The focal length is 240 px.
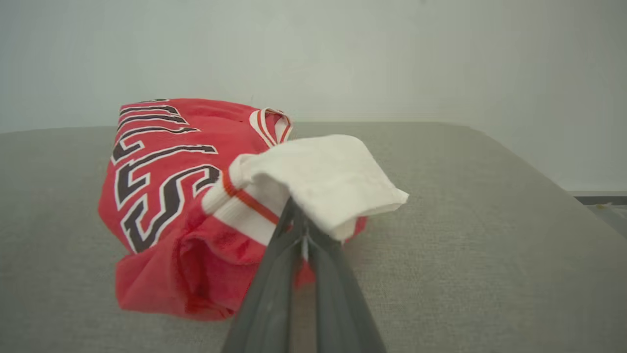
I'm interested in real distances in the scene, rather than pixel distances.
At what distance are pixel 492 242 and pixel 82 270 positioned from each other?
0.359m

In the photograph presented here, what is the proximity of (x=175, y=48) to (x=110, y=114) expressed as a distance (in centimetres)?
27.0

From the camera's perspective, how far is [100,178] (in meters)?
0.284

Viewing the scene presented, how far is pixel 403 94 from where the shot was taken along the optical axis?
0.581 metres

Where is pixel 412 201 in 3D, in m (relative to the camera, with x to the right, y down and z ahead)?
(0.105, 0.007, 0.259)

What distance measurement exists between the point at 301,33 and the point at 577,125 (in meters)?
0.737

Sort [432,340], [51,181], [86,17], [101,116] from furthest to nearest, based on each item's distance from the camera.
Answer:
[101,116], [86,17], [51,181], [432,340]

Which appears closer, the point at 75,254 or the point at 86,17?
the point at 75,254

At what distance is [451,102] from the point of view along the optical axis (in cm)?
58.7

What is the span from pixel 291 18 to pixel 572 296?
61.7 centimetres

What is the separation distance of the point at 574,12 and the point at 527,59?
0.119 metres

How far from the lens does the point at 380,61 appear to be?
21.45 inches

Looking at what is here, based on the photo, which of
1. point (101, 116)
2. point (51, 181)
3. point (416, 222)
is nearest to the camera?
point (416, 222)

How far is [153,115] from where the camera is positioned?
7.70 inches

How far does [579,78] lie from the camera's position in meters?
0.535

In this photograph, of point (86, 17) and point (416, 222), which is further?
point (86, 17)

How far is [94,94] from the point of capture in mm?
592

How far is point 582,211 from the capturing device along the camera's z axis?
0.872 feet

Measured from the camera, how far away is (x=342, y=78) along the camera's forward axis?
1.861 ft

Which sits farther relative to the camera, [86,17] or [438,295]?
[86,17]

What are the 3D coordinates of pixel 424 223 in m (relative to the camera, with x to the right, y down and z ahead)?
(0.107, 0.027, 0.235)

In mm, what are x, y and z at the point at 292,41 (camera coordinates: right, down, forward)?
(-52, -342, 528)

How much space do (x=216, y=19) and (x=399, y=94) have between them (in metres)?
0.448
